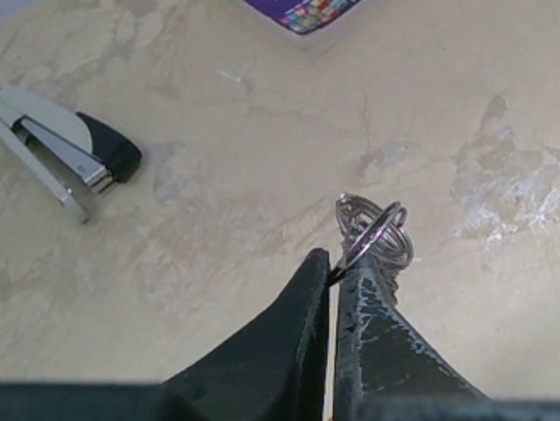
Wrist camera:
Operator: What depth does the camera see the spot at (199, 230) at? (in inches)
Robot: About 18.2 inches.
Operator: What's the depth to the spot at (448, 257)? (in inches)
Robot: About 15.8 inches.
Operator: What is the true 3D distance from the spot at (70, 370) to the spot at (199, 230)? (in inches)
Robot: About 4.5 inches.
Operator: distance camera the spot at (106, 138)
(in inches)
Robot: About 19.3 inches.
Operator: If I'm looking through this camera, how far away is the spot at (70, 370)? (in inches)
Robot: About 17.1 inches.
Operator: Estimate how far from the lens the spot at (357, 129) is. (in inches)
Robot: About 18.5 inches.
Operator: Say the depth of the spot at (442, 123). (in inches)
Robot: About 17.8 inches.
